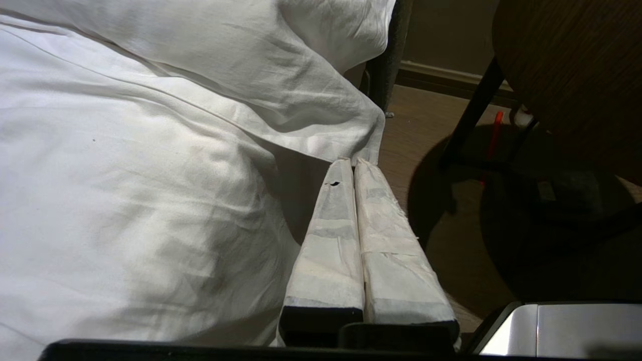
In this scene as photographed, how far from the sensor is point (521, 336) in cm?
40.8

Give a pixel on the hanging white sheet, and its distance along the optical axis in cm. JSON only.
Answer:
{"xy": [151, 176], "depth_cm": 17.5}

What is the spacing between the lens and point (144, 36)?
0.183m

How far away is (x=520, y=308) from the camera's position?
42.5cm

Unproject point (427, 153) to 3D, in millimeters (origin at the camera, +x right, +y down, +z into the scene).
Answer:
(282, -82, 864)

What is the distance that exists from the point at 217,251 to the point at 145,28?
13.3 centimetres

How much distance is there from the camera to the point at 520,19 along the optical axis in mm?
326

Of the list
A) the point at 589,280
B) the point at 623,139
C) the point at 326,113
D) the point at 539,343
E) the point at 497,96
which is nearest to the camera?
the point at 326,113

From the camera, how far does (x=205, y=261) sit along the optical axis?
0.182 meters

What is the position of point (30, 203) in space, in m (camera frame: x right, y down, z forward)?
(-0.144, 0.010, 0.159)

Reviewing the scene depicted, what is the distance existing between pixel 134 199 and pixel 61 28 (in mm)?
125

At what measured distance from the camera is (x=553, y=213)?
73.9 cm

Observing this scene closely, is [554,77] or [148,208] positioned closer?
[148,208]

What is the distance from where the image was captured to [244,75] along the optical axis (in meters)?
0.190

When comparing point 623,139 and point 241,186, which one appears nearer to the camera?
point 241,186

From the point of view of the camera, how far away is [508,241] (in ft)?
2.438

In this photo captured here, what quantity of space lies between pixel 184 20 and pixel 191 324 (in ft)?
0.543

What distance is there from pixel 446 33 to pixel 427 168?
1.115 ft
